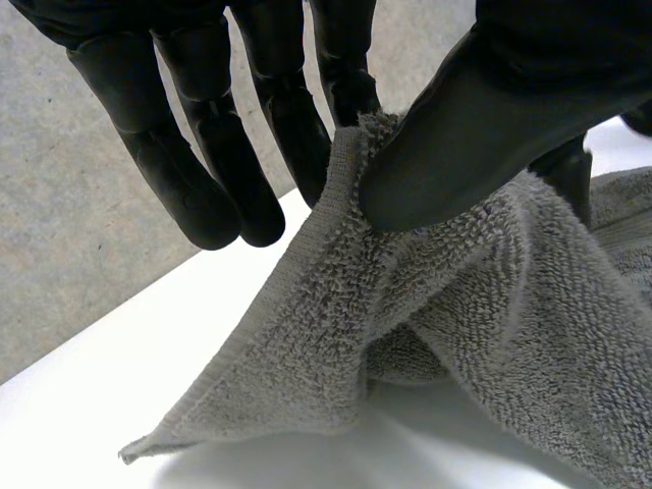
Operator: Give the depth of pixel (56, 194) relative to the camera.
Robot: 61.0 centimetres
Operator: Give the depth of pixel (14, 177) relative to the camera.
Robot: 58.1 centimetres
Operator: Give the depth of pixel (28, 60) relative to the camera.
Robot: 56.5 centimetres
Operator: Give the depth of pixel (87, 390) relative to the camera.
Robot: 46.5 centimetres
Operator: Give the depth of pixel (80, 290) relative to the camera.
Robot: 65.0 centimetres
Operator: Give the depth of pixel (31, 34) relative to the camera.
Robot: 56.2 centimetres
